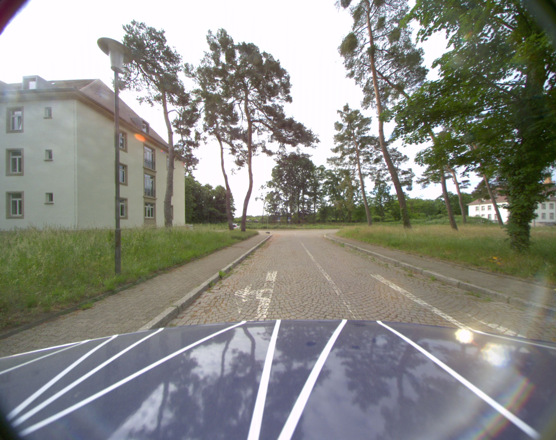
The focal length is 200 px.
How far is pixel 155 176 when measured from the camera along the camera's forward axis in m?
25.0

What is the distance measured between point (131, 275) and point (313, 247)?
10.4 meters

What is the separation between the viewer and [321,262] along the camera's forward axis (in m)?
8.38

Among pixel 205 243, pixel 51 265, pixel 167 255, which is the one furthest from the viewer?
pixel 205 243

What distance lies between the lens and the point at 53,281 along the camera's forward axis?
3.96 metres

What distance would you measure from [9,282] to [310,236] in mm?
21811

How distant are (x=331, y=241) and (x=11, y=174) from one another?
27.4 m

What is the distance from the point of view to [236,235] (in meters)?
17.8

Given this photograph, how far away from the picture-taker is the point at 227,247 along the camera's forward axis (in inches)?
466

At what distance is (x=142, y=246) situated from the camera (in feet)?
20.4

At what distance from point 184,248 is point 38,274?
4948 millimetres

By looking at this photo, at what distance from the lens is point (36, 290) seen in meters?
3.69

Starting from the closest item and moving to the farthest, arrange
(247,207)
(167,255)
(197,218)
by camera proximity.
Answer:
1. (167,255)
2. (247,207)
3. (197,218)

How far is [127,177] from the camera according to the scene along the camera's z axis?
818 inches

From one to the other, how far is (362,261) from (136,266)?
8488 mm

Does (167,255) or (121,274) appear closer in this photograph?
(121,274)

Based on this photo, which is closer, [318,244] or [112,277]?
[112,277]

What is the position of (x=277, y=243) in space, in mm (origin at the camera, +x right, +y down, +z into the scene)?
(-99, 1718, 15685)

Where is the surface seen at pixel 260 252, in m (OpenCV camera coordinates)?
(-1.09, 1.76, 11.38)

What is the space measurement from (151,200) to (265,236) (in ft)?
49.1

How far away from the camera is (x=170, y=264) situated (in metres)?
6.28

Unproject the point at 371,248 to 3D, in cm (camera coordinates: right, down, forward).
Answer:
(558, 159, 1182)

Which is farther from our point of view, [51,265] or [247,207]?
[247,207]
